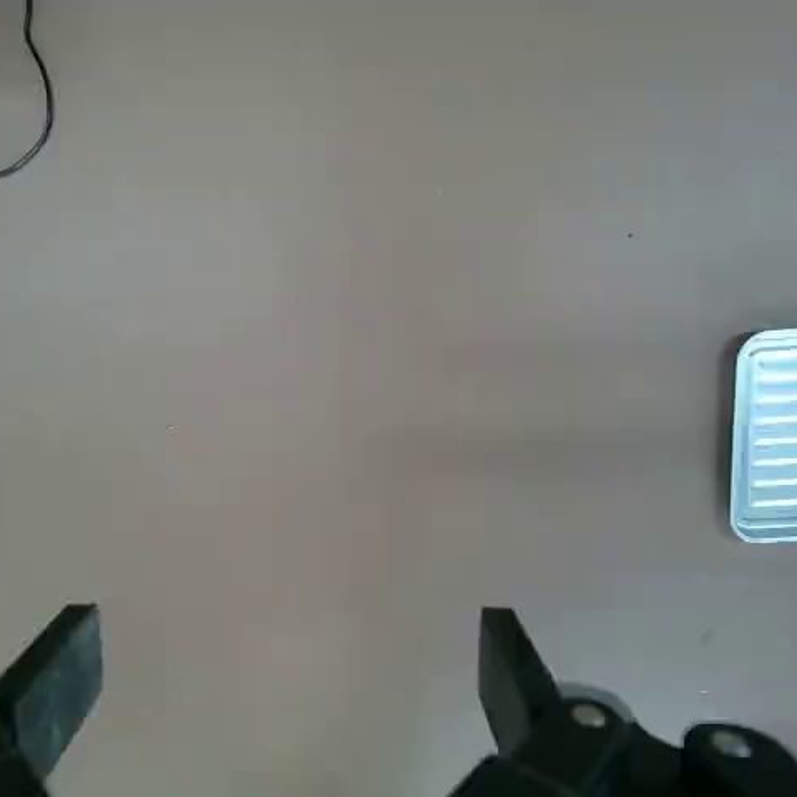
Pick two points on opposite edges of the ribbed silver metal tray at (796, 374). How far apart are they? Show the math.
Actual span ≈ 19.7 cm
Edges: (793, 329), (793, 540)
Span in pixels = 540 − 329 = 211 px
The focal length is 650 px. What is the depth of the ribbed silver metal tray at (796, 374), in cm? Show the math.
Depth = focal length × actual span / span in pixels = 650 × 19.7 / 211 = 60.7 cm
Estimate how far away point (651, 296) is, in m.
0.57
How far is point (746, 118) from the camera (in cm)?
54.8
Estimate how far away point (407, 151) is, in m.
0.56
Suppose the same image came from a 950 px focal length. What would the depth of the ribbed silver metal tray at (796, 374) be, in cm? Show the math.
Depth = focal length × actual span / span in pixels = 950 × 19.7 / 211 = 88.7 cm
